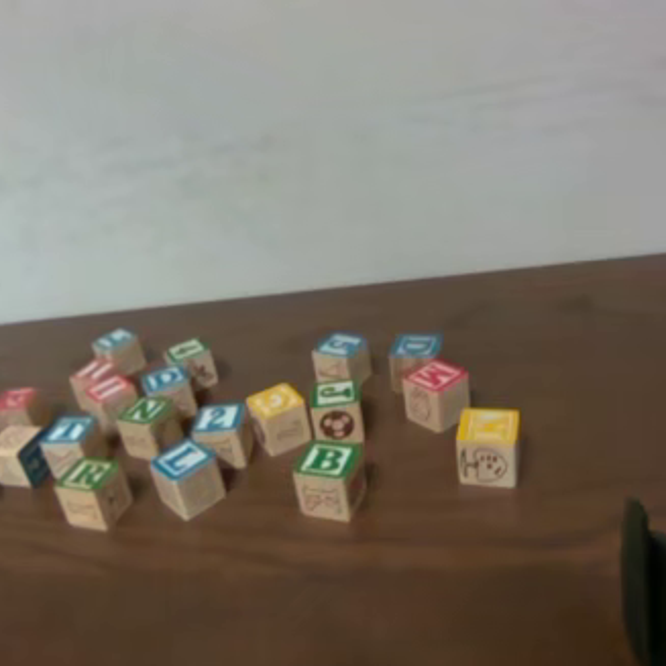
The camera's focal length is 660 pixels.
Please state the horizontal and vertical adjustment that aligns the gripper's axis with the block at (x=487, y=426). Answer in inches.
right by 4.5 / down by 4.3
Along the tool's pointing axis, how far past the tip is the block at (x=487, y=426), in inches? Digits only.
9.4
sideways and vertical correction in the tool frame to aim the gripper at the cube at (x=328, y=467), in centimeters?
right by 2.7 / down by 12.6
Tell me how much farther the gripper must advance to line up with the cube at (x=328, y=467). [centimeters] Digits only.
22.7
